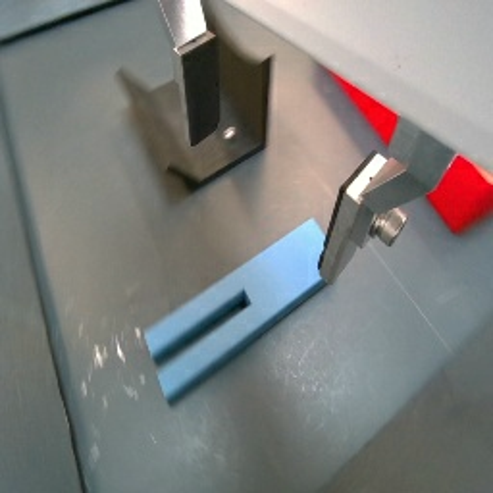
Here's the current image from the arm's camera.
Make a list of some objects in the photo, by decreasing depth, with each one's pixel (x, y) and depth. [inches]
1. dark metal bracket: [241, 131]; 12.1 in
2. red block: [463, 197]; 9.8 in

